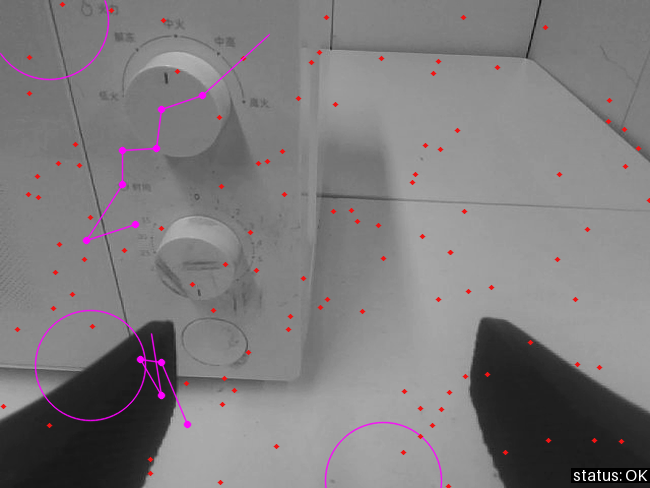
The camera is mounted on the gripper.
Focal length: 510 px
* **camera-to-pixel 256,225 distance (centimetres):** 23.5
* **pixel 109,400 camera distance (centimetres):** 8.4
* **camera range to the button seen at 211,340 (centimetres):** 27.5
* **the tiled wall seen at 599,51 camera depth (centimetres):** 74.5
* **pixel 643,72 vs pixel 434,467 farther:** pixel 643,72
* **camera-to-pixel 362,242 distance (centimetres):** 44.9
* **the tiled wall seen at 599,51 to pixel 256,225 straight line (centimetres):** 71.3
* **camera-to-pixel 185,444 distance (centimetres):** 27.6
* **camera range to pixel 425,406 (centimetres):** 30.3
